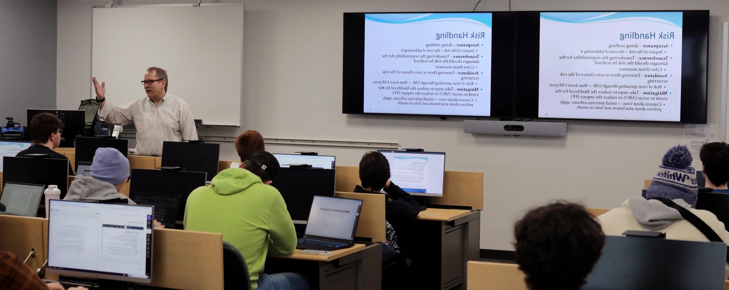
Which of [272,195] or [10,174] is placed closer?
[272,195]

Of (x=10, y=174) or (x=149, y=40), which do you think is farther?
(x=149, y=40)

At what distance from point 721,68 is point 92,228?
503cm

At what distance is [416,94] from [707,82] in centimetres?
248

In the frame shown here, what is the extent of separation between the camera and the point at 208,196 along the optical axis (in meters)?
2.78

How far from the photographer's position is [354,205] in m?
3.28

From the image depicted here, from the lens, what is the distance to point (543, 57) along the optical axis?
5551 millimetres

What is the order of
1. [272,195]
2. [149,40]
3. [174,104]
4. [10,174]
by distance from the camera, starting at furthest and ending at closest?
[149,40] > [174,104] > [10,174] > [272,195]

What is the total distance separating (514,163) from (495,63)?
3.08ft

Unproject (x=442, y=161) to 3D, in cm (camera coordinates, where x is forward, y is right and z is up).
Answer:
(458, 57, -12)

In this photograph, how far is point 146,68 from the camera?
21.5ft

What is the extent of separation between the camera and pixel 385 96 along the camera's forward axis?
6.01 metres

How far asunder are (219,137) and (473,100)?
2.64 meters

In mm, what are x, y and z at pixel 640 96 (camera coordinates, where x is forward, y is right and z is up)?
(5414, 2376, 415)

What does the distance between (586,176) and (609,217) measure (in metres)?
3.52

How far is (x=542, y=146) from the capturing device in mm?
5699

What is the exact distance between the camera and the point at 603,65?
18.0 ft

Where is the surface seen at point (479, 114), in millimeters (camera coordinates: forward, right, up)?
(5762, 1057, 279)

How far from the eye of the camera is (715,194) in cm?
304

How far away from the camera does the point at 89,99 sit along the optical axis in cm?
641

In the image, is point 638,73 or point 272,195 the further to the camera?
point 638,73

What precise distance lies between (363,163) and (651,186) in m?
1.81

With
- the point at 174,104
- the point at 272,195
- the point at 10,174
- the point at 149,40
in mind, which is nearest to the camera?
the point at 272,195
